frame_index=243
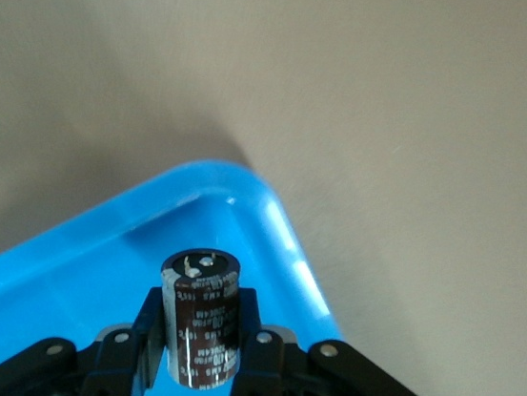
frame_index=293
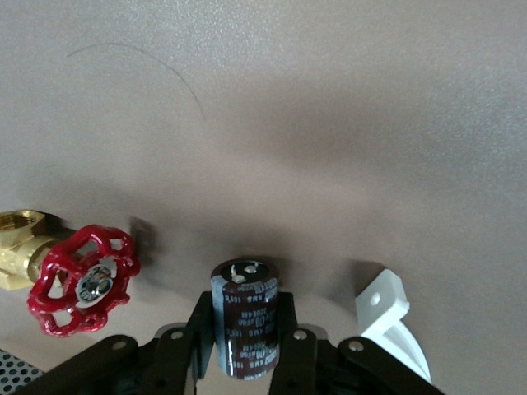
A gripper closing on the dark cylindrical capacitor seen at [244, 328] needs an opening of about 2.7cm.
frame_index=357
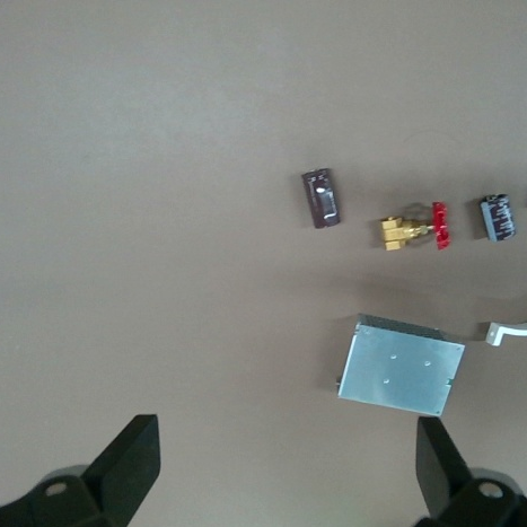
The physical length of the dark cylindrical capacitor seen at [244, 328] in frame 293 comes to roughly 5.1cm.
